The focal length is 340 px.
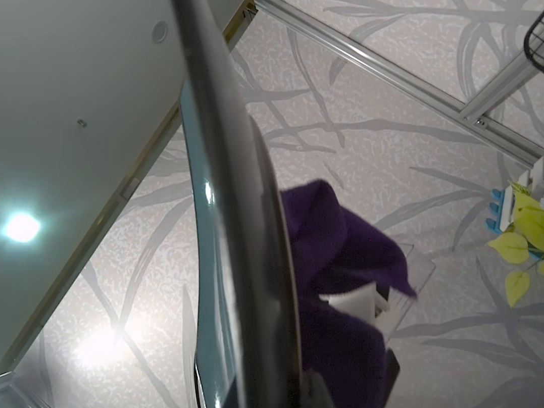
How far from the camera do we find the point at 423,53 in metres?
0.662

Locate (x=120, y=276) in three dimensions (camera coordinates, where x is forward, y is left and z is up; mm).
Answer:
(795, 350, -156)

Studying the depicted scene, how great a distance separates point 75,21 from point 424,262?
1.760 m

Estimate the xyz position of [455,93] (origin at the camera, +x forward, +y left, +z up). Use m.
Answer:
(0.696, -0.381, 0.216)

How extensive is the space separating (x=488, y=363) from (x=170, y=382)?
65.5 centimetres

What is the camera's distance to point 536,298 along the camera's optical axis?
679mm

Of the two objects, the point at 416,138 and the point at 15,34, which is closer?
the point at 416,138

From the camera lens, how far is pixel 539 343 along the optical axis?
668mm

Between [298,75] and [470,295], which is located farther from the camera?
[298,75]

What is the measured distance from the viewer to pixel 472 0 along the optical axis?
50.8cm

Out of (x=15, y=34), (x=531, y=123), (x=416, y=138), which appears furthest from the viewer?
(x=15, y=34)

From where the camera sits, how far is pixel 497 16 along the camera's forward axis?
1.652ft

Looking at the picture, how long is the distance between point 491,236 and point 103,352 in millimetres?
872

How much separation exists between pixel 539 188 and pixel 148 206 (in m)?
0.743

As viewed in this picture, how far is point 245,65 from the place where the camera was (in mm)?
826

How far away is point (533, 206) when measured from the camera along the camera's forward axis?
451 millimetres

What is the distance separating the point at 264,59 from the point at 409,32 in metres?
0.338

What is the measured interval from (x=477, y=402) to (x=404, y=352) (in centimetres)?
15.5

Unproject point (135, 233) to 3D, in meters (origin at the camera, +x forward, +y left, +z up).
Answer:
(0.803, 0.320, -0.063)

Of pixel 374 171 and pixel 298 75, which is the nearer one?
pixel 374 171

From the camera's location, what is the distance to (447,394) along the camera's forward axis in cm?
68.3

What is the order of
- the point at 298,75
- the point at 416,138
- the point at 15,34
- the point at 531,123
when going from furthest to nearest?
the point at 15,34 → the point at 298,75 → the point at 416,138 → the point at 531,123

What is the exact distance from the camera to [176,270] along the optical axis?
2.571 feet
